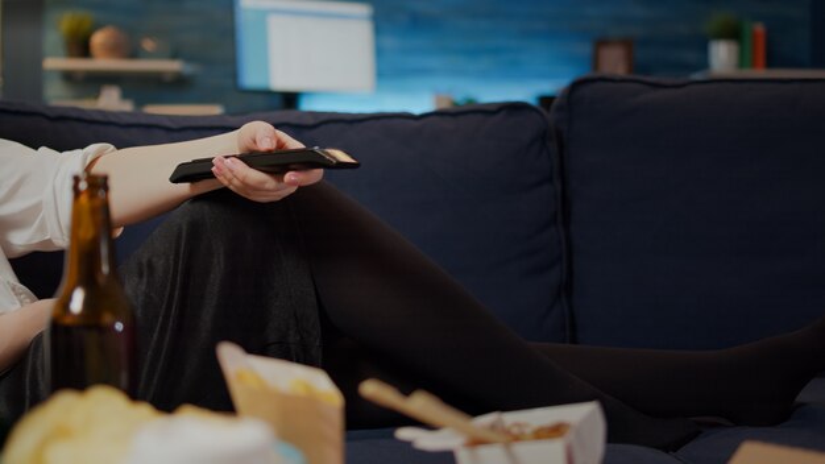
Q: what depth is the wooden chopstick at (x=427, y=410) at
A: 109.4 centimeters.
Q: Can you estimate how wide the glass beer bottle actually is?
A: 5.6 centimeters.
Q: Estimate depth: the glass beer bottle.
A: 119.1 centimeters.
